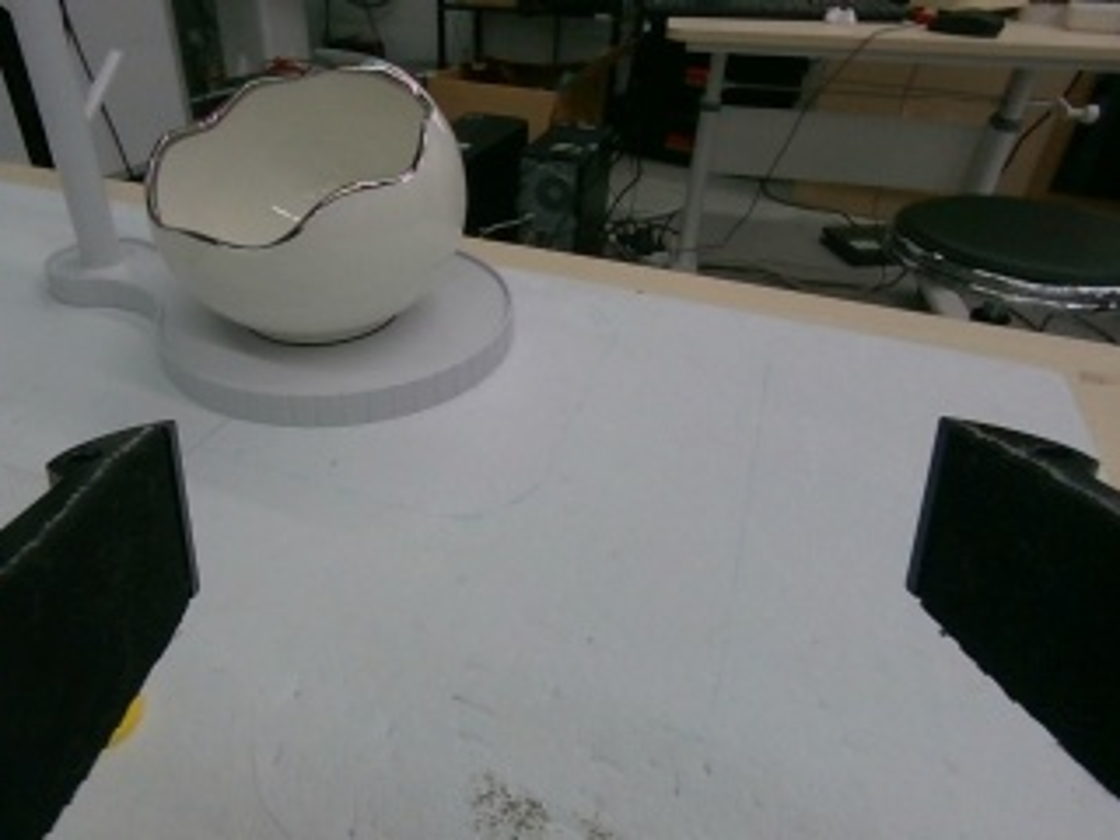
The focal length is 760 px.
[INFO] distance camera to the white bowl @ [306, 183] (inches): 14.5
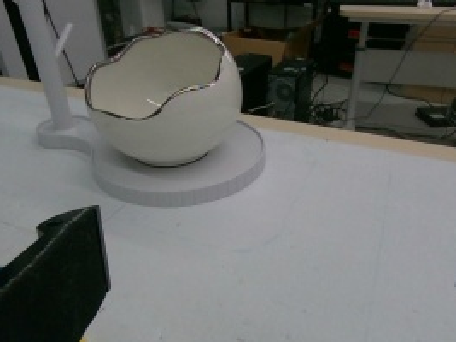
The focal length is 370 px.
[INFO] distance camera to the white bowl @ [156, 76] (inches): 14.3
